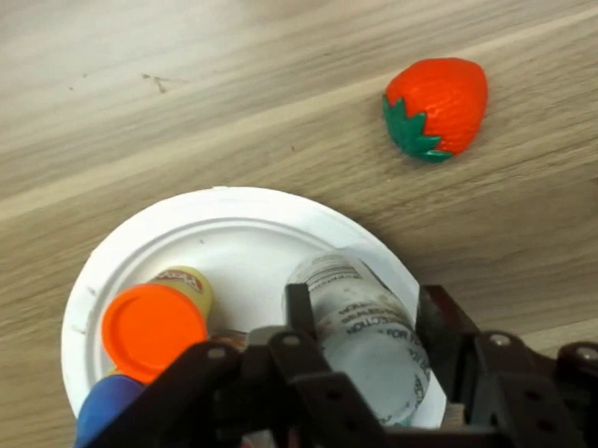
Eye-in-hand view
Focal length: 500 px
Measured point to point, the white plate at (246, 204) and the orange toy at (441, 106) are 102mm apart.
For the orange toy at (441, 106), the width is 44mm.
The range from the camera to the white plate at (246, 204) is 254mm.
